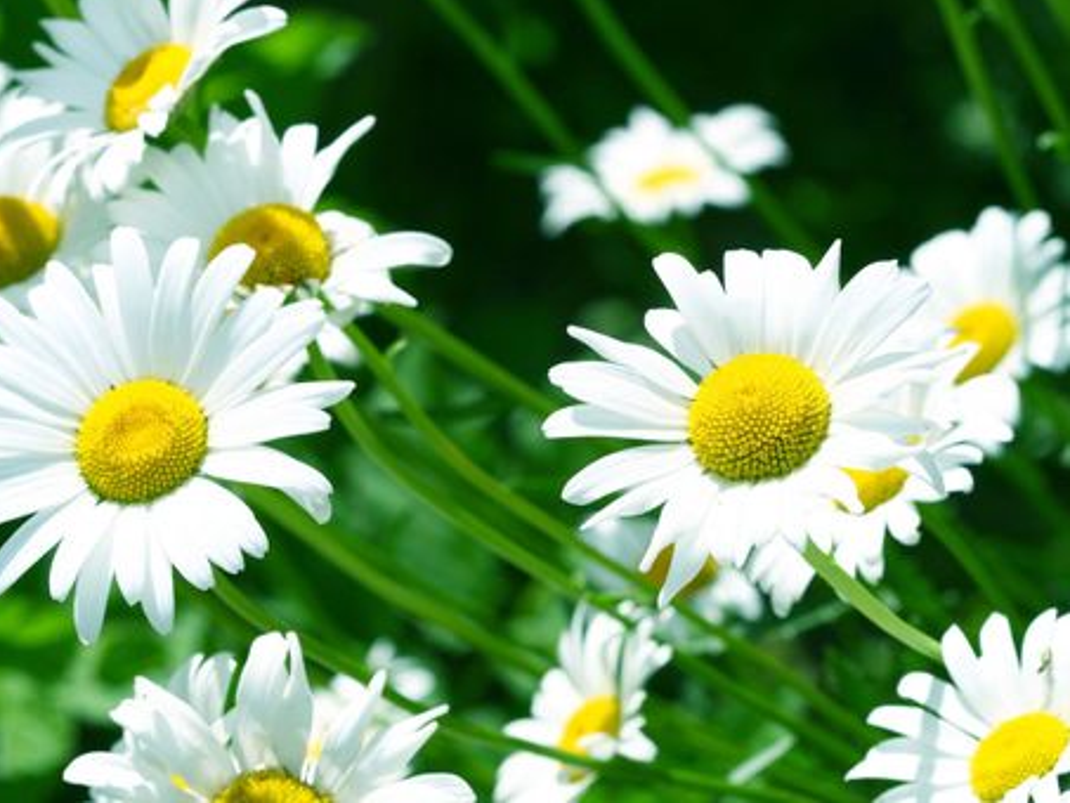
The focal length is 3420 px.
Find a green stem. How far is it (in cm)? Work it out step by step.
Location: (870, 603)
Edge pixels: (804, 549), (938, 660)
Apparent span = √((938 − 804)² + (660 − 549)²) = 174 px
Physical span ≈ 2.3 cm
Depth = focal length × physical span / apparent span = 3420 × 2.3 / 174 = 45.2 cm
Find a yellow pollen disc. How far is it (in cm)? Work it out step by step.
Location: (759, 416)
Edge pixels: (693, 447), (827, 390)
Apparent span = √((827 − 693)² + (447 − 390)²) = 146 px
Physical span ≈ 1.9 cm
Depth = focal length × physical span / apparent span = 3420 × 1.9 / 146 = 44.5 cm
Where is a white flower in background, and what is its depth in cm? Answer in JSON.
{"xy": [131, 428], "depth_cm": 46.6}
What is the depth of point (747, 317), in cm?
45.1
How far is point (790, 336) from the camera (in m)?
0.45
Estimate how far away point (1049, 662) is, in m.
0.45
